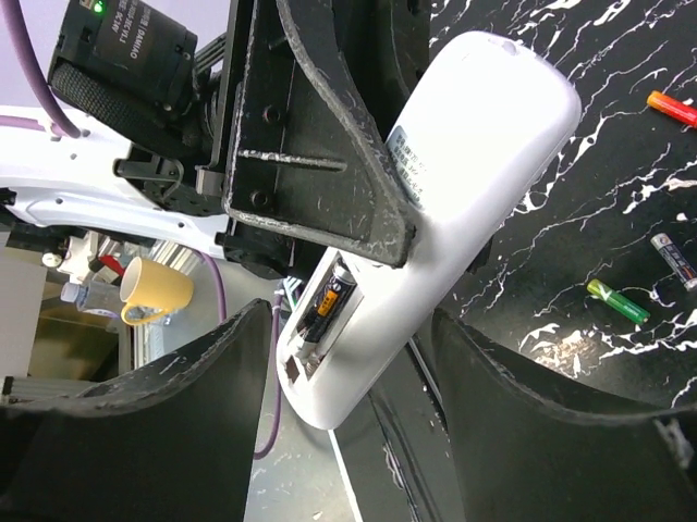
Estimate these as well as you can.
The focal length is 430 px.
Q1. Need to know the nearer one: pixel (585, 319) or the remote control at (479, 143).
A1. The remote control at (479, 143)

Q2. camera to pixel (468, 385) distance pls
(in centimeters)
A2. ~9.9 centimeters

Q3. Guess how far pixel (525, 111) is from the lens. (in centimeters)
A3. ~9.4 centimeters

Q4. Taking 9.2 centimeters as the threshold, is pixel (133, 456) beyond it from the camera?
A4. No

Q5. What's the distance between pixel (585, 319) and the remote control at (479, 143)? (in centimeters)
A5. ~26.9 centimeters

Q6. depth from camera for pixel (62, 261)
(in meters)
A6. ~1.236 meters

